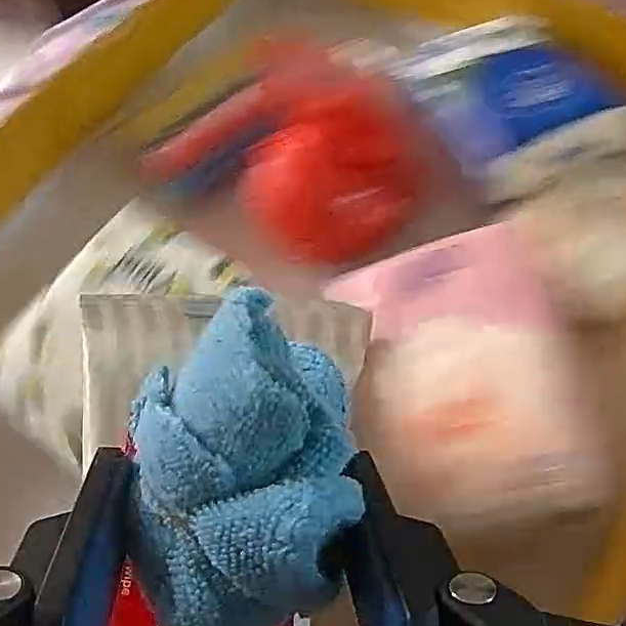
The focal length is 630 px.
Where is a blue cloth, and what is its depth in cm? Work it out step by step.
Location: (240, 494)
Edges: (135, 478), (348, 478)
Size in the image = 348 - 135 = 213 px
Real size ≈ 3.4 cm
Distance = focal length · real size / size in the image = 630 · 3.4 / 213 = 10.1 cm
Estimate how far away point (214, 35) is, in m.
0.261
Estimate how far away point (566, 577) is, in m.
0.123
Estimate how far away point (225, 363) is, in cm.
9.8
